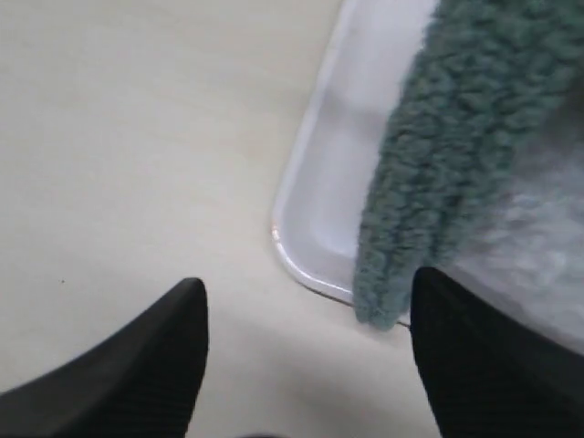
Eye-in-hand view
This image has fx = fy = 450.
closest to lens, pixel <536, 177> or the white tray at <315, 183>:
Pixel <536, 177>
the green scarf at <447, 155> range from camera:
4.7 in
pixel <357, 120> z-depth:
9.4 in
extra depth of pixel <146, 107> over pixel <528, 376>:
7.6 in
pixel <117, 106> distance from lens:
10.3 in
pixel <131, 235> depth estimate:
9.4 in
